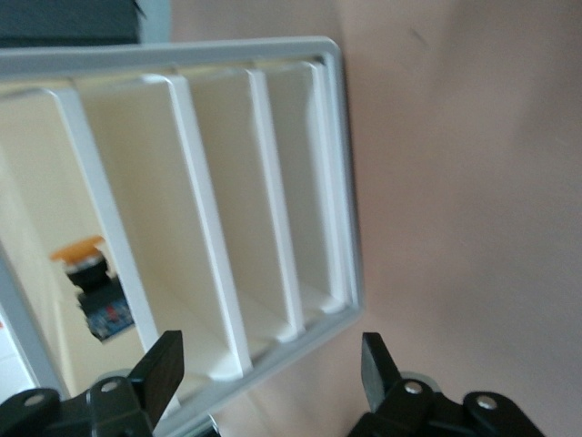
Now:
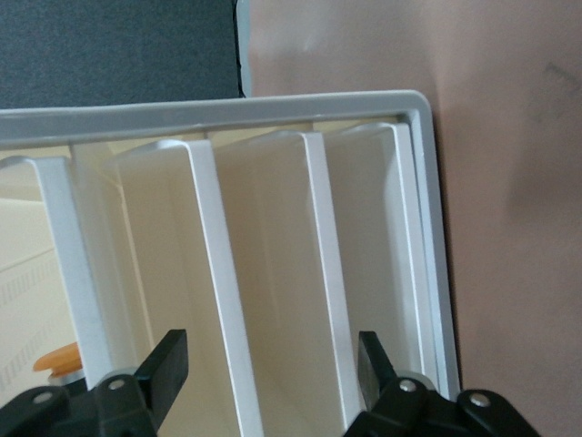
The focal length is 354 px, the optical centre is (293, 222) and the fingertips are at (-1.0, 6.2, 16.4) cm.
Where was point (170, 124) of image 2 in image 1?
[150, 62]
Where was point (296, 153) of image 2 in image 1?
[244, 88]
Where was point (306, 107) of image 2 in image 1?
[250, 50]
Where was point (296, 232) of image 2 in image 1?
[242, 150]
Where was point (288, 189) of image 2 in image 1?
[235, 116]
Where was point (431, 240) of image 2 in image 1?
[340, 158]
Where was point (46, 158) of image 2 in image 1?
[61, 90]
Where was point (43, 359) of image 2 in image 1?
[58, 250]
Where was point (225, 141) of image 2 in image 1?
[187, 75]
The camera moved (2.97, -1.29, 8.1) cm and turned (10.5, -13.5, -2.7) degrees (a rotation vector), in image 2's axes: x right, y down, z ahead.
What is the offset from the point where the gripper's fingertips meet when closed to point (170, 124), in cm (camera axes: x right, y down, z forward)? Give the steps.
In image 1: (150, 62)
Lens distortion: small
With the camera's turn undone = (150, 62) rotated by (-10.5, 13.5, 2.7) degrees = (251, 138)
Disparity in x = 251 - 170 = 81 px
Pixels from centre = 251 - 293 = -42 px
Depth = (focal length * move right - pixels from centre * move ahead) / disparity = (354 * 2.97 - (-42) * 8.1) / 81 = (1051.38 - (-340.2)) / 81 = 1391.58 / 81 = 17.2 cm
Right of the camera = (x - centre x) * depth / focal length = (170 - 293) * 17.2 / 354 = -6.0 cm
Down from the camera = (y - centre y) * depth / focal length = (124 - 222) * 17.2 / 354 = -4.8 cm
Offset = (right, down, depth) - fingertips = (-6.0, -4.8, 17.2) - (-1.0, 6.2, 16.4) = (-5.0, -11.0, 0.8) cm
Between the fingers? no
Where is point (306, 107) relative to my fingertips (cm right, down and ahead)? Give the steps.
In image 1: (250, 50)
Lens distortion: small
With the camera's turn undone = (250, 50) rotated by (-10.5, 13.5, 2.7) degrees = (340, 125)
Disparity in x = 340 - 306 = 34 px
Pixels from centre = 340 - 293 = 47 px
Depth = (focal length * move right - pixels from centre * move ahead) / disparity = (354 * 2.97 - 47 * 8.1) / 34 = (1051.38 - 380.7) / 34 = 670.68 / 34 = 19.7 cm
Right of the camera = (x - centre x) * depth / focal length = (306 - 293) * 19.7 / 354 = 0.7 cm
Down from the camera = (y - centre y) * depth / focal length = (107 - 222) * 19.7 / 354 = -6.4 cm
Offset = (right, down, depth) - fingertips = (0.7, -6.4, 19.7) - (-1.0, 6.2, 16.4) = (1.7, -12.6, 3.3) cm
Between the fingers? no
